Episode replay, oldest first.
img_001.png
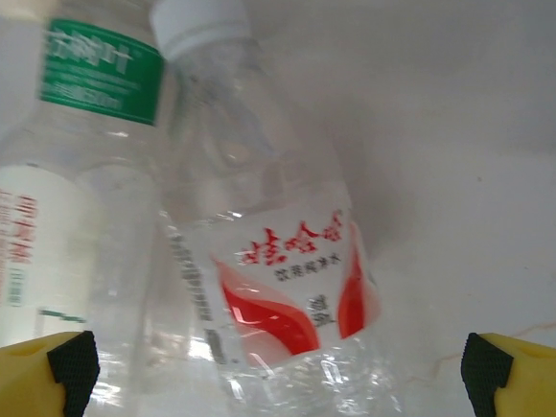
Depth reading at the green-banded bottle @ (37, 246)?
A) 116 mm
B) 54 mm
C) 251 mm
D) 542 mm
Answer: A
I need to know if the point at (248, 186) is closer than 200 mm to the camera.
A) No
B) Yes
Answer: B
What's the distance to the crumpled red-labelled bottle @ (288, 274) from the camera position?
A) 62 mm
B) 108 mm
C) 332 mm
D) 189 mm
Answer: B
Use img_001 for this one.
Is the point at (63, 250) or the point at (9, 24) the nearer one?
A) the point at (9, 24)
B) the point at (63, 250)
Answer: B
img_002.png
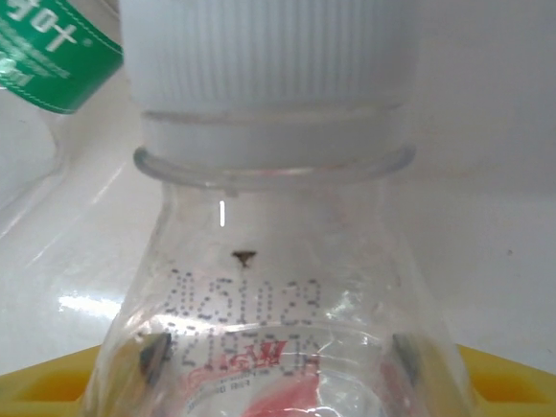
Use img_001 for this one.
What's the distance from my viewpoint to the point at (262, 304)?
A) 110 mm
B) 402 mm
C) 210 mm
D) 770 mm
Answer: A
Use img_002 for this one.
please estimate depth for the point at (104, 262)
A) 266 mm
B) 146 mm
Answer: B
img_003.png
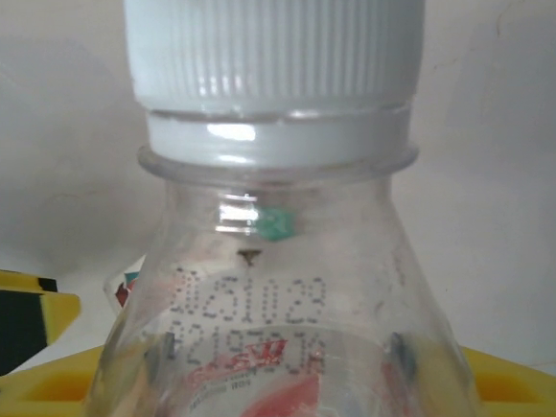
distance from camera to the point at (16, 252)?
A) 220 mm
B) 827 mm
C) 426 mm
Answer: C
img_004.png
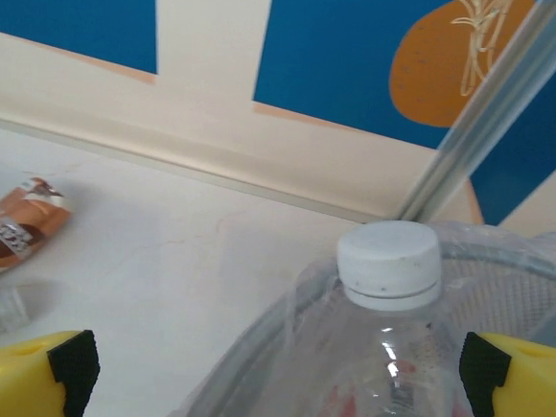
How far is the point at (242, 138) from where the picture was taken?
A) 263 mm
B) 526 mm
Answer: B
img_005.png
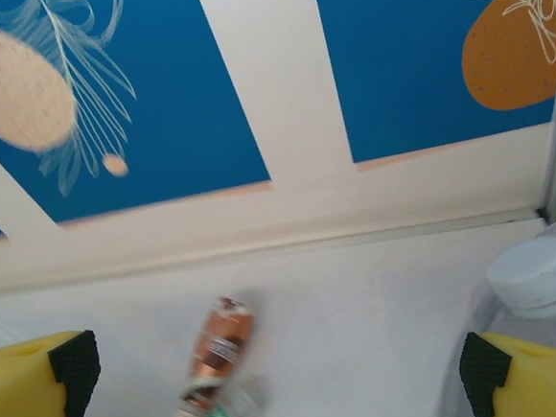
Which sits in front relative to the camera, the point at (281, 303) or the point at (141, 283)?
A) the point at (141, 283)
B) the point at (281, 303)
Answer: B
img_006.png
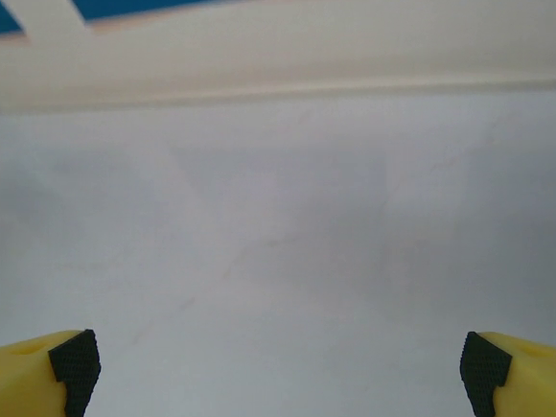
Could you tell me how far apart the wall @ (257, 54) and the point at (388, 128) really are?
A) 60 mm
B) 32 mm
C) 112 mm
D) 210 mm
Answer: D
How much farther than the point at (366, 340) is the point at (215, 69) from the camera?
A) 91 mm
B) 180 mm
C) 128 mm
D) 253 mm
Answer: D
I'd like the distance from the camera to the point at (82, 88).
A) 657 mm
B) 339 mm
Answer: A
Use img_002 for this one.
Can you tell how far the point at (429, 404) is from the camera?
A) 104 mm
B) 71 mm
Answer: B
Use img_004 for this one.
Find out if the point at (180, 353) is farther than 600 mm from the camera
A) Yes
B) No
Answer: B
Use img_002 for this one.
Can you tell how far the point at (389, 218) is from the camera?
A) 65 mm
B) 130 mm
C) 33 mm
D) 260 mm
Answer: B
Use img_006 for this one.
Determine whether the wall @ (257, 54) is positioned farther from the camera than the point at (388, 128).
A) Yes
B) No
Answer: A
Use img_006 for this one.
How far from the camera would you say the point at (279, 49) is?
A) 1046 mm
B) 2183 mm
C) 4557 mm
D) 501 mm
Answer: D
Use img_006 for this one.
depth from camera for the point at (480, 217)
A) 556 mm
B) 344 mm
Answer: B
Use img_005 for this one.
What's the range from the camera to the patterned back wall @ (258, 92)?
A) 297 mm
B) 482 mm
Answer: B
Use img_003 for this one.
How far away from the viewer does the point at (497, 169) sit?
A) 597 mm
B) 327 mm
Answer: B
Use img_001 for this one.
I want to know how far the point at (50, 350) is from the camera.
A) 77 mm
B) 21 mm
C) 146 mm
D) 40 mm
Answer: A
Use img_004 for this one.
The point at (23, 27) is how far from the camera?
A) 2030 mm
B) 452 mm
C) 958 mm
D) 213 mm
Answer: B
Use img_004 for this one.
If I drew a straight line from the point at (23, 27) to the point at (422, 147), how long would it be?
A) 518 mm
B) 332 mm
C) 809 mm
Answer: A
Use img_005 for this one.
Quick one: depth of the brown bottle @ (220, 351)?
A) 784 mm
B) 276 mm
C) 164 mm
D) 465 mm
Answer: D
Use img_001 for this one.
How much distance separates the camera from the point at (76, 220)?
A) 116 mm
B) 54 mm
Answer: A
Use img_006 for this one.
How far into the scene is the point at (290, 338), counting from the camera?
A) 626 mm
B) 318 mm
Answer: B
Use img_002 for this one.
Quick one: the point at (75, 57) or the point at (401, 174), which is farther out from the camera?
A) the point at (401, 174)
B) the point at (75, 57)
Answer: A
